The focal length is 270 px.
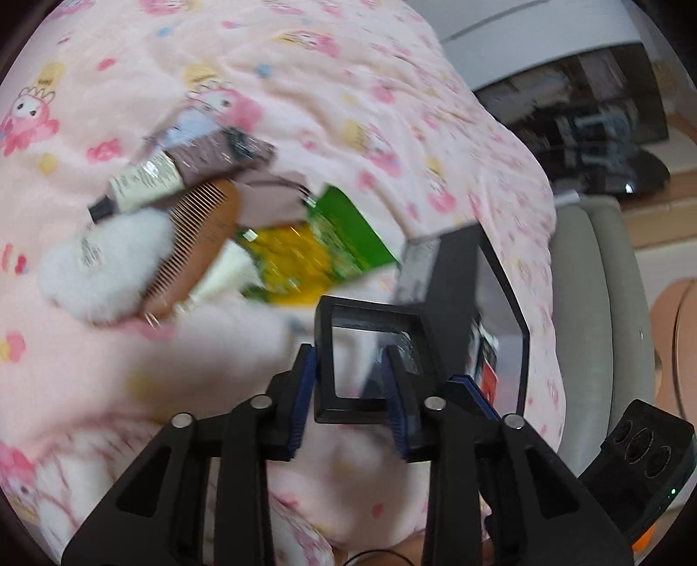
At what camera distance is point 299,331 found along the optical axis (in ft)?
0.626

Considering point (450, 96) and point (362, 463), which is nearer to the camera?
point (362, 463)

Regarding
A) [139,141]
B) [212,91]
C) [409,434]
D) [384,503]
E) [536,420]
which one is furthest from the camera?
[536,420]

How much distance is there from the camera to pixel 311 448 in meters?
0.180

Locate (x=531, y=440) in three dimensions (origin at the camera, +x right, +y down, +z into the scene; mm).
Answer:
(55, 46, 55)

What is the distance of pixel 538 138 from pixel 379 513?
7.209 ft

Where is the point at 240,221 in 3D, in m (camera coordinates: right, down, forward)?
(-0.073, -0.045, 0.172)

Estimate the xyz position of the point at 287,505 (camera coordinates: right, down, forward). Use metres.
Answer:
(-0.046, 0.171, 0.151)

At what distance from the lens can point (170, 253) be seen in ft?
0.439

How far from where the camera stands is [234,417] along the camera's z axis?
2.68 inches

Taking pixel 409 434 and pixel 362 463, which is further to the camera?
pixel 362 463

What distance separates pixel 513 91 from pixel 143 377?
2084 mm

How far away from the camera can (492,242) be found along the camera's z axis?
50.4cm

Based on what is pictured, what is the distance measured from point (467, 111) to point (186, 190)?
85.1 cm

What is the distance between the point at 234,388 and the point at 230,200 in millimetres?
127

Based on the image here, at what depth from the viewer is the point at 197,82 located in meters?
0.155

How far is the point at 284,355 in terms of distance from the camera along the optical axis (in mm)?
180

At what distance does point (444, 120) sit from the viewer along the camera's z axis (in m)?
0.500

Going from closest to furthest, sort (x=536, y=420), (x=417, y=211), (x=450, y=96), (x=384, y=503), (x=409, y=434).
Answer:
1. (x=409, y=434)
2. (x=384, y=503)
3. (x=417, y=211)
4. (x=536, y=420)
5. (x=450, y=96)

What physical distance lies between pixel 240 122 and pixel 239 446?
9.27 inches

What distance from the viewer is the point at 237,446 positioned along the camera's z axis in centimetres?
5.7

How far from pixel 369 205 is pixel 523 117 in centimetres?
188.2

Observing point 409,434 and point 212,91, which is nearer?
point 409,434
